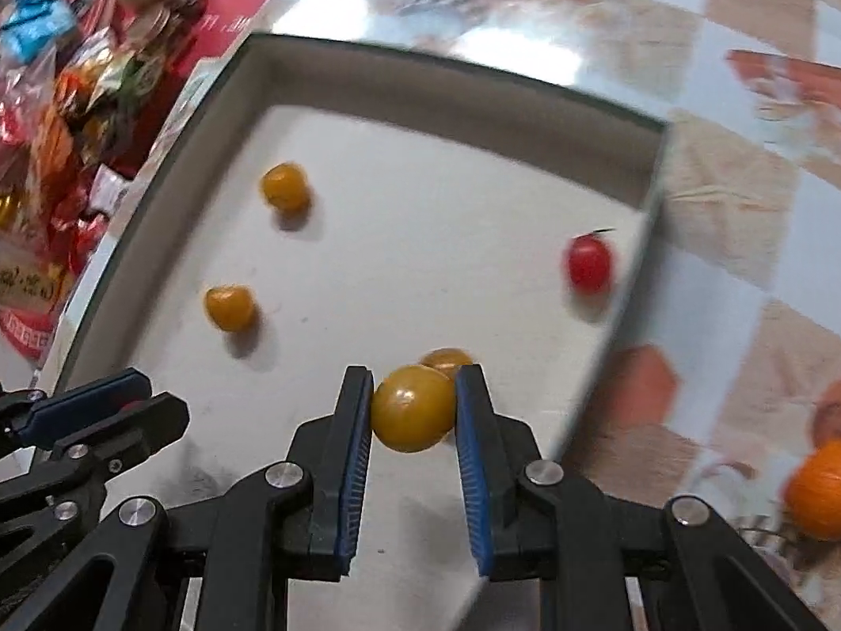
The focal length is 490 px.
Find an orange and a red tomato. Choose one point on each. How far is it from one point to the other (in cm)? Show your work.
Orange: pixel (415, 403), depth ~ 11.0 cm
Red tomato: pixel (587, 256), depth ~ 16.2 cm
Difference across the image ~ 6.9 cm
Depth difference = 16.2 - 11.0 = 5.2 cm
Total distance = sqrt(difference across the image**2 + depth difference**2) = sqrt(6.9**2 + 5.2**2) = 8.6 cm
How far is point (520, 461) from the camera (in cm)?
8.6
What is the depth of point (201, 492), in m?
0.189
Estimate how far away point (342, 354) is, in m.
0.192
